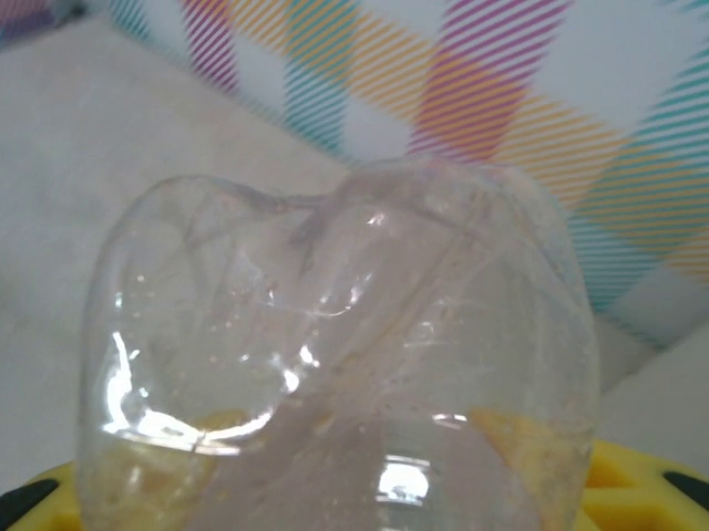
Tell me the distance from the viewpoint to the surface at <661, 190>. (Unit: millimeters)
Somewhere near 344 millimeters.
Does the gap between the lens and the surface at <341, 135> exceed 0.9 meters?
no
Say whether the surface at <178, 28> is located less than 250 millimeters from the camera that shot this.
no
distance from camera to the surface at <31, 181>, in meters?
Somewhere near 0.455 meters.
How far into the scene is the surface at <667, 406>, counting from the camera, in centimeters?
It's about 22.3 centimeters away.
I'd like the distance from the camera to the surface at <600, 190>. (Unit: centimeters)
37.4 centimeters from the camera.
